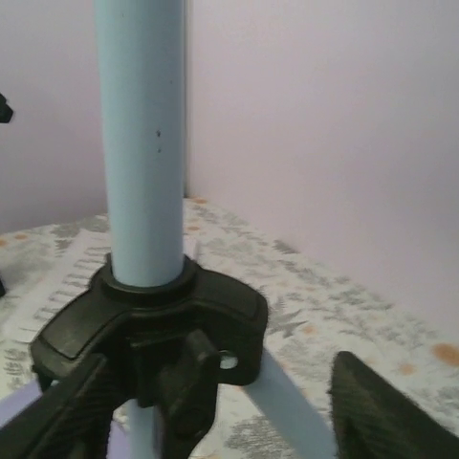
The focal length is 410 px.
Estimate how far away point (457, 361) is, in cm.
46.6
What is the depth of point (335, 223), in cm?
62.3
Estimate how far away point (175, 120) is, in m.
0.09
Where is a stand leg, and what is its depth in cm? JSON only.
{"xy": [274, 394], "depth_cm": 11.8}
